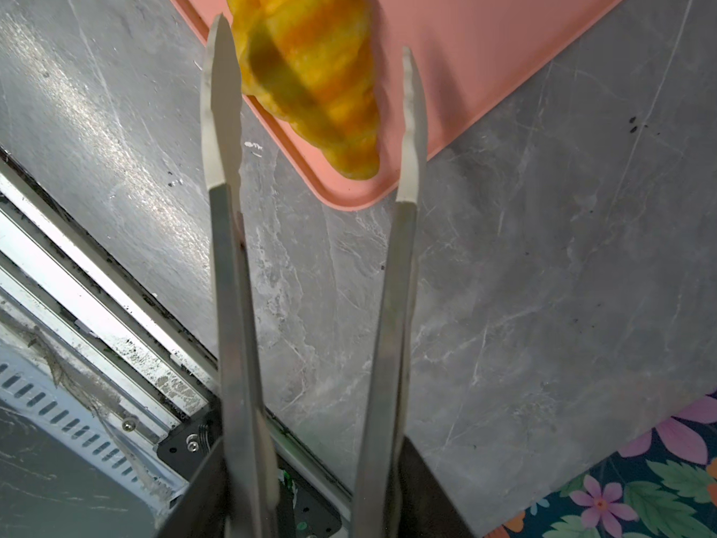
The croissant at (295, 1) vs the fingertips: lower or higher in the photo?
higher
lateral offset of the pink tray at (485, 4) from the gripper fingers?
11.3 cm to the right
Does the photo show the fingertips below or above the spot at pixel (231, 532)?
above
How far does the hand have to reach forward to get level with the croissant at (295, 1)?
14.8 cm
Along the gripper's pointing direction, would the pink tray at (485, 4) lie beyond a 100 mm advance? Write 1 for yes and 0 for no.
1
